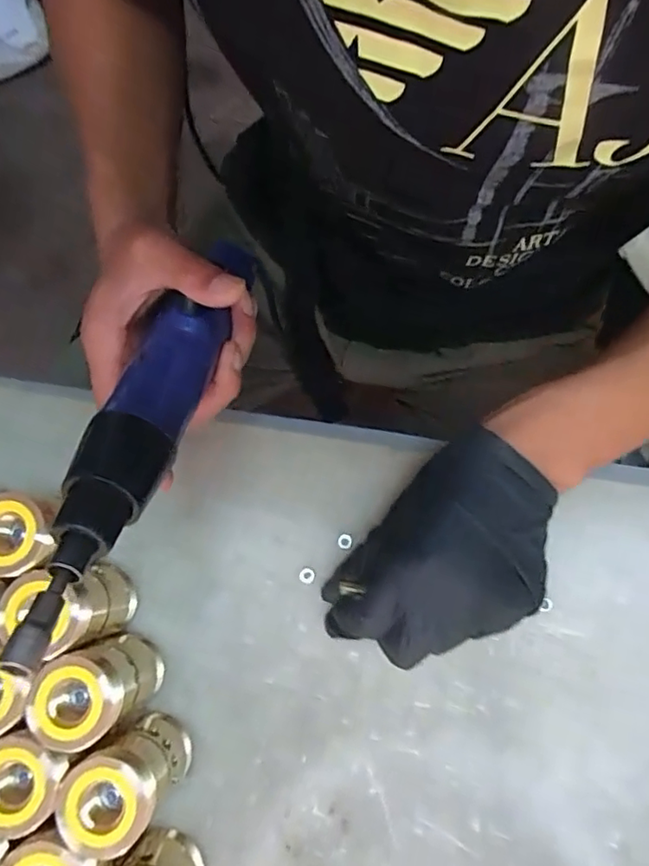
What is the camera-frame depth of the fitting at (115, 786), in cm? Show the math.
Edge pixels: (169, 715), (72, 852)
True span parallel to the image plane ≈ 8.3 cm
Apparent span = √((169 - 72)² + (852 - 715)²) = 168 px
Focal length ≈ 570 px
Depth = focal length · true span / apparent span = 570 · 8.3 / 168 = 28.2 cm
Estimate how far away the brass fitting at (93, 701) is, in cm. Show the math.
Edge pixels: (33, 736), (152, 644)
True span parallel to the image plane ≈ 7.7 cm
Apparent span = √((152 - 33)² + (736 - 644)²) = 150 px
Depth = focal length · true span / apparent span = 570 · 7.7 / 150 = 29.3 cm
